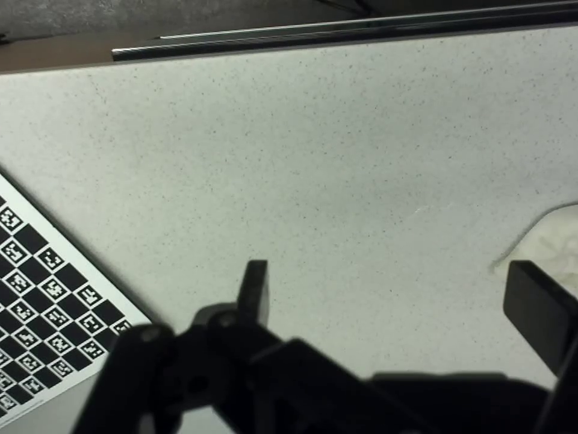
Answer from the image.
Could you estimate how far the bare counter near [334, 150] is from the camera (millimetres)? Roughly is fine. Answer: 445 mm.
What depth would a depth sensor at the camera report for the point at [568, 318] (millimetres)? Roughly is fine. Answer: I'd estimate 122 mm.
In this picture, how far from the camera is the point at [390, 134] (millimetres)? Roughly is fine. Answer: The camera is 432 mm from the point at [390, 134].
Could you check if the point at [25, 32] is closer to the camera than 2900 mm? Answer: Yes.
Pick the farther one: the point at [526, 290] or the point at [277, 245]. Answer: My answer is the point at [277, 245].
